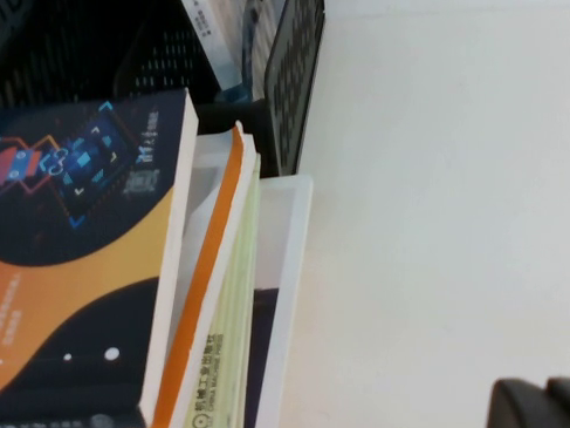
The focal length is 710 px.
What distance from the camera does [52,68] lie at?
0.471 meters

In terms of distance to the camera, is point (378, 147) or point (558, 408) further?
point (378, 147)

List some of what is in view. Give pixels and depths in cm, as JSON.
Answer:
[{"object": "stand", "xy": [295, 49], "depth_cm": 45.0}, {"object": "orange-edged book", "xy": [196, 319], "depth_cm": 27.3}]

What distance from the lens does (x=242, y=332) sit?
0.288m

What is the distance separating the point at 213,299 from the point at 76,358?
7.4 cm

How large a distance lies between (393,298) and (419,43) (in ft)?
0.825

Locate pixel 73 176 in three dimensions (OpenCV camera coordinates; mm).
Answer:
(-89, -16, 298)

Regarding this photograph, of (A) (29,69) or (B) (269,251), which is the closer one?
(B) (269,251)

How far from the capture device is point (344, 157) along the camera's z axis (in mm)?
464

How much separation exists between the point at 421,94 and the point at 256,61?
0.117 m

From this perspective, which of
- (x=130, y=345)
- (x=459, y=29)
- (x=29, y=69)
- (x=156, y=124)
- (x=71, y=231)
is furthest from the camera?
(x=459, y=29)

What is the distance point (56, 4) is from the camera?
0.486m

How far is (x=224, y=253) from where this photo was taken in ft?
0.997

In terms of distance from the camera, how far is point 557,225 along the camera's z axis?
40.4cm

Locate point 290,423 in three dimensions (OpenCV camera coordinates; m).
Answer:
(0.003, 0.098, 0.328)

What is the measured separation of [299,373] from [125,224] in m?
0.126

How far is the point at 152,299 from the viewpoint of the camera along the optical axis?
245mm

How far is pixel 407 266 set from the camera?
39.2 centimetres
